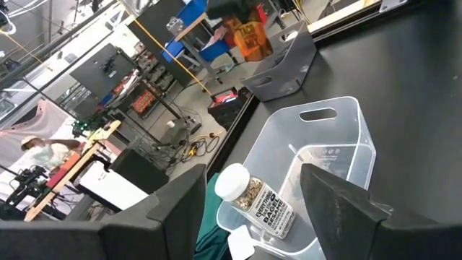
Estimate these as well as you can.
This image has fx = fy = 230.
Question: How far am I from the white-lidded jar, measured at the fingertips?
Answer: roughly 6.3 inches

